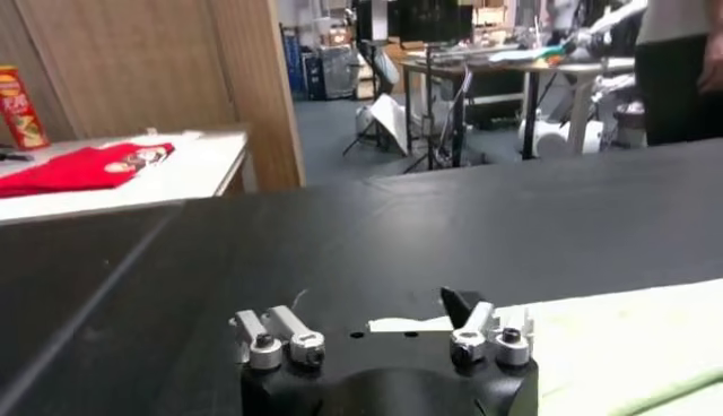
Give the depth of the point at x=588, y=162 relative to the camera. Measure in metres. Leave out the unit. 0.551
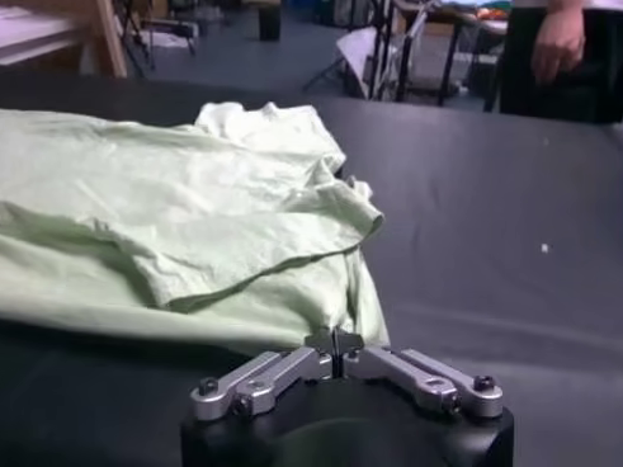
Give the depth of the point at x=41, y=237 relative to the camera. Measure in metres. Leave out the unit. 0.301
